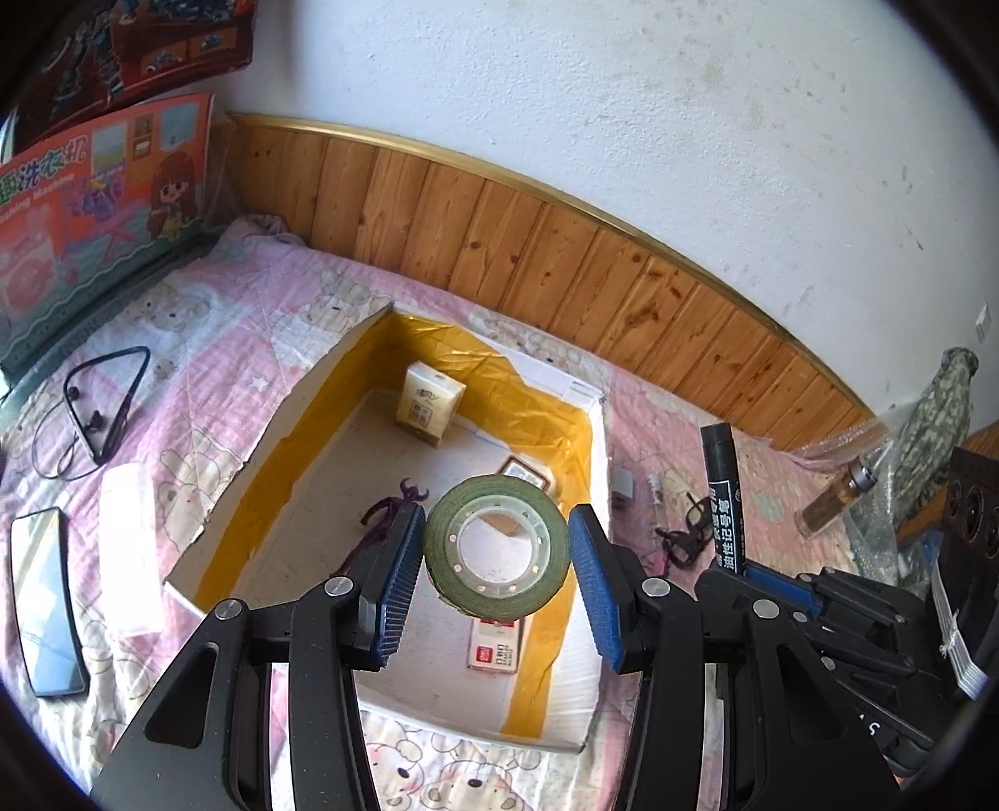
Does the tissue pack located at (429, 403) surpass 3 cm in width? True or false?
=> true
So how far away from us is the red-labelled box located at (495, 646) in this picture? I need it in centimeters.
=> Somewhere near 25.9 cm.
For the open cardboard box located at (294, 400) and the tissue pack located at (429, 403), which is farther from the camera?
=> The tissue pack lies farther out.
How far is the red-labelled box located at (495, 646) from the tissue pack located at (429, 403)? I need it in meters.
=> About 0.223 m, straight-line.
